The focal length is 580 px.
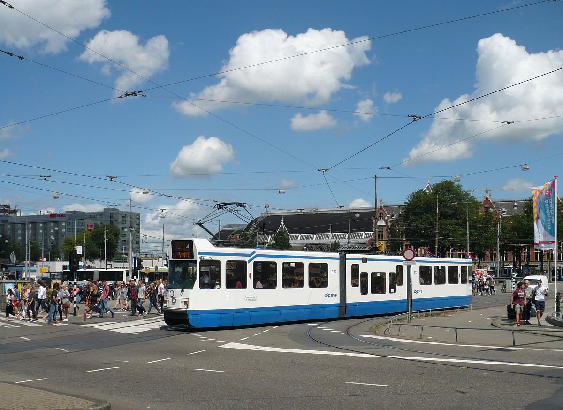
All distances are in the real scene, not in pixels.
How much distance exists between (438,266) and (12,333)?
19.8 meters

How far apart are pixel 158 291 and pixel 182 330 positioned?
9.24 meters

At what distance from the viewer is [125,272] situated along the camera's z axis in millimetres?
64688

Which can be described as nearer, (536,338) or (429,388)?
(429,388)

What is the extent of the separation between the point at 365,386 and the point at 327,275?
13.8m

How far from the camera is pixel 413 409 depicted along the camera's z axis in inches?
290

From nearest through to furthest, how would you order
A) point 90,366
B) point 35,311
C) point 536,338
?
point 90,366
point 536,338
point 35,311

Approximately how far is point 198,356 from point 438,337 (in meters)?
7.81

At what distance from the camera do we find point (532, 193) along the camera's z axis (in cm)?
2391

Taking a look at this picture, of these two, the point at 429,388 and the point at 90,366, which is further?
the point at 90,366

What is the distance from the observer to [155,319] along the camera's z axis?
2395 centimetres

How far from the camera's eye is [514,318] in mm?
22250

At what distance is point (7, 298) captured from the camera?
2728cm

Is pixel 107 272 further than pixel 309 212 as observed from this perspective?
Yes

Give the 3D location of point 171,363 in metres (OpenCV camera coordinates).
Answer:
(-2.21, 3.20, 11.73)

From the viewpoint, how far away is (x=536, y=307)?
815 inches

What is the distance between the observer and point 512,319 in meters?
22.4

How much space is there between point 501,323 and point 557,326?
2341 millimetres

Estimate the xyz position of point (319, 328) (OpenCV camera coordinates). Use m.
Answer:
(1.32, 4.25, 20.03)

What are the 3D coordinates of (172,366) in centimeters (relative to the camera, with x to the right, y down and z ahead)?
(-212, 314, 1127)

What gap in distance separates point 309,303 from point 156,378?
1255 cm

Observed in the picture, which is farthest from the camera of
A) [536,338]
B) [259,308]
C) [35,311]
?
[35,311]

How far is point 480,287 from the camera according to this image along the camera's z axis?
2119 inches
